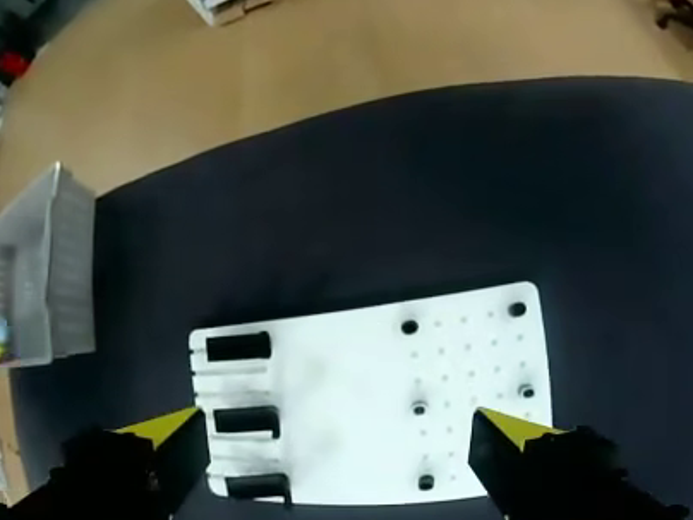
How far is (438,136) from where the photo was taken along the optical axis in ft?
0.968

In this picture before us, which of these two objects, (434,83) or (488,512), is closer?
(488,512)

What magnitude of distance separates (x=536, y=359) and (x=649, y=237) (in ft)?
0.495

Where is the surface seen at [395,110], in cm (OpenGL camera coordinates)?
(4.4, 13.7, -31.1)

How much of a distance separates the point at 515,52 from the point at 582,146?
1.128m

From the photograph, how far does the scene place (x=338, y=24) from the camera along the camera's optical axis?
129.7 cm

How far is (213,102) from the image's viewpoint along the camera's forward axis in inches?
54.09

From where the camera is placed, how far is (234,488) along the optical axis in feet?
0.804

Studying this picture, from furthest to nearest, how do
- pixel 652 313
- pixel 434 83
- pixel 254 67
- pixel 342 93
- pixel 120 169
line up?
1. pixel 120 169
2. pixel 254 67
3. pixel 342 93
4. pixel 434 83
5. pixel 652 313

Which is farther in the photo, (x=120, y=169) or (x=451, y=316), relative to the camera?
(x=120, y=169)

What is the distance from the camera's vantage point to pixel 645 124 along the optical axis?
0.245 metres

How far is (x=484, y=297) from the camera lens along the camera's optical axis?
25.4 centimetres

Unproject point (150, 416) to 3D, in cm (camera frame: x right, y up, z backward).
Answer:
(-20.6, -15.8, -31.3)

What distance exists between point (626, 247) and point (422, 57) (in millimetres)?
1179

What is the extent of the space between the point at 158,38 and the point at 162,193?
2.011m

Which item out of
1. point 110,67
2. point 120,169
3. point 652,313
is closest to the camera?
point 652,313

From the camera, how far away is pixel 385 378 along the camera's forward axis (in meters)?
0.260

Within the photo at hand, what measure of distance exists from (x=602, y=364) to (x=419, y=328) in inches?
6.01

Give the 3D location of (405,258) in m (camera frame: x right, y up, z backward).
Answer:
(0.046, 0.002, -0.281)

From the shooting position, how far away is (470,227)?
27.2cm

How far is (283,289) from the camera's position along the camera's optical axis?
0.301 m

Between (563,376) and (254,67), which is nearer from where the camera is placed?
(563,376)

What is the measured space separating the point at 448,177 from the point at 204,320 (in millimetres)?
248
